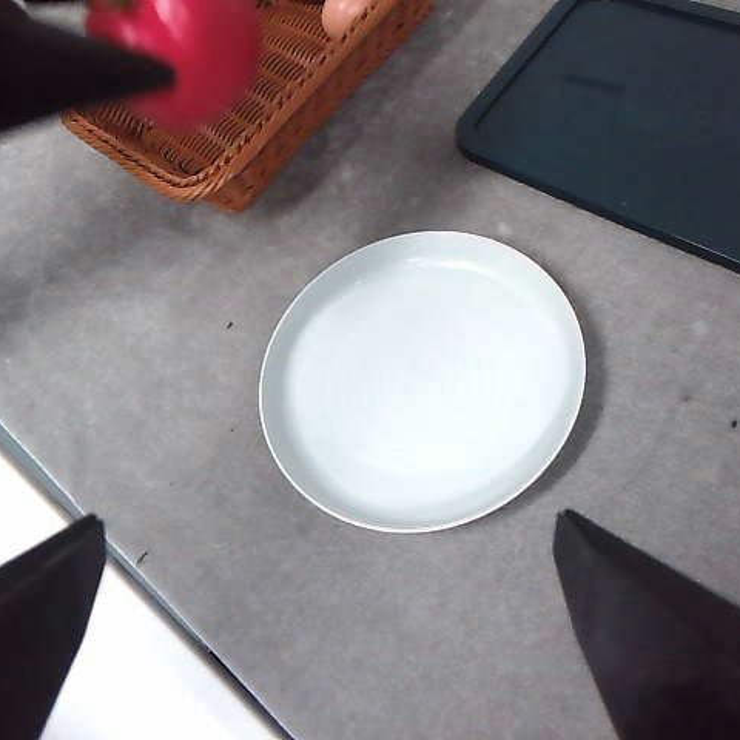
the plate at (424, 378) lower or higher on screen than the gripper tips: Higher
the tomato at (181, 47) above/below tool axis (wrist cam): 92 millimetres up
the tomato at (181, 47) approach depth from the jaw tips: 216 millimetres
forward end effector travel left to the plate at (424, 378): 269 millimetres
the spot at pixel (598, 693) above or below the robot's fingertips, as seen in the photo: Below
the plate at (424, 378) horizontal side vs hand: Right
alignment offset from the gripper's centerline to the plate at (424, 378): 55 millimetres right and 79 millimetres down
